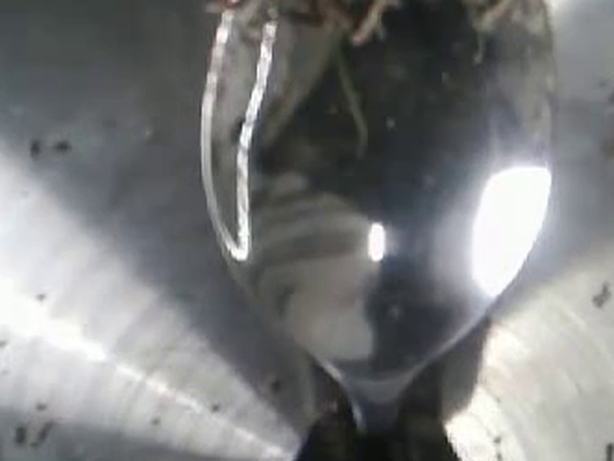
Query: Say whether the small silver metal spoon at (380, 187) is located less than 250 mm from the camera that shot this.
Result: yes
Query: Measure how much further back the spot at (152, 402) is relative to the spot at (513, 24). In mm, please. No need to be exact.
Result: 23
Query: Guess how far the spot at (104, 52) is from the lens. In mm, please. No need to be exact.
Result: 109
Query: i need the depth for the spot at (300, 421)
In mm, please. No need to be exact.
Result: 125
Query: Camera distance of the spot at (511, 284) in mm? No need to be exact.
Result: 118
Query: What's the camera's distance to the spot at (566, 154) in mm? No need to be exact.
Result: 112
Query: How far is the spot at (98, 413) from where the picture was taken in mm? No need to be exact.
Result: 125
